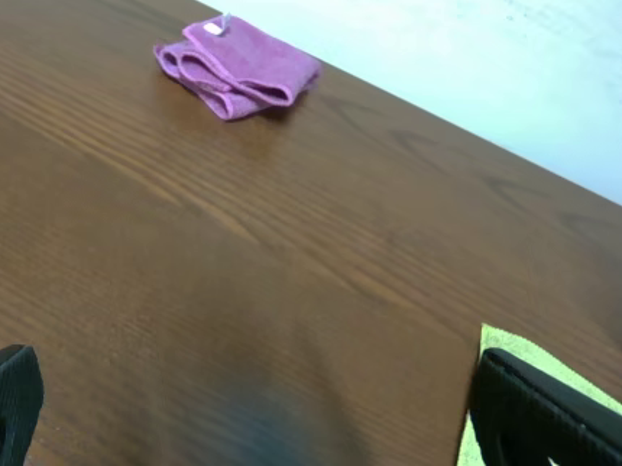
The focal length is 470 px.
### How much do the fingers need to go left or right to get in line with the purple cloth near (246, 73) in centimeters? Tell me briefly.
Looks like 0.5 cm left.

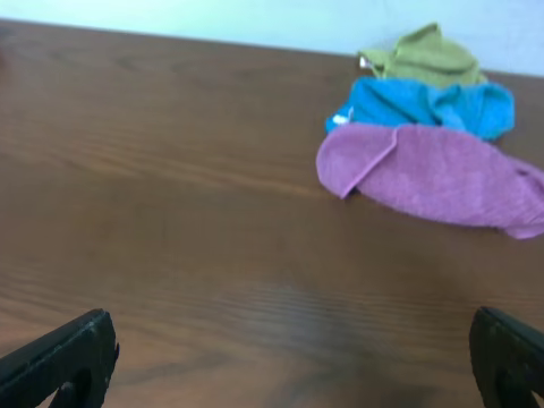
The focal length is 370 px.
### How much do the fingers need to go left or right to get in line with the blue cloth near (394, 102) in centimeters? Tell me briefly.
Looks like 13.5 cm right.

